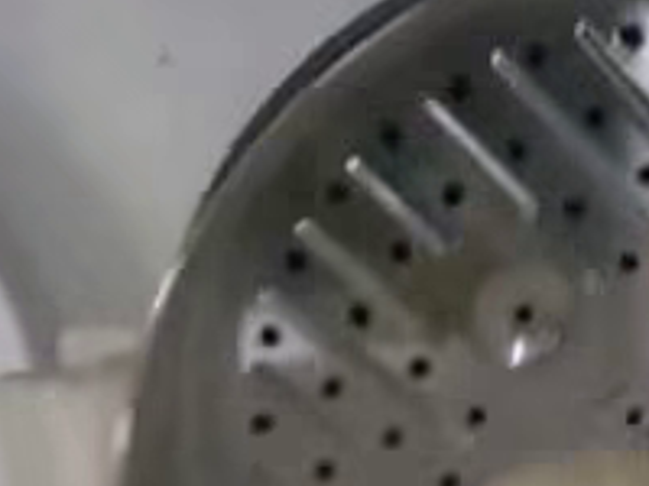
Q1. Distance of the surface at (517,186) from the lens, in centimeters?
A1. 31.8 cm

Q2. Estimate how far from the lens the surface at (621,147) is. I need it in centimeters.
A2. 31.5 cm

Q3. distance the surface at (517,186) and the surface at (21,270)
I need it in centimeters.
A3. 24.4 cm

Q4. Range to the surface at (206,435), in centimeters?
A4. 32.9 cm

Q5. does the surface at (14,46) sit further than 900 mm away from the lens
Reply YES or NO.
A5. NO

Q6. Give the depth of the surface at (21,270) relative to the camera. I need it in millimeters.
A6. 483 mm

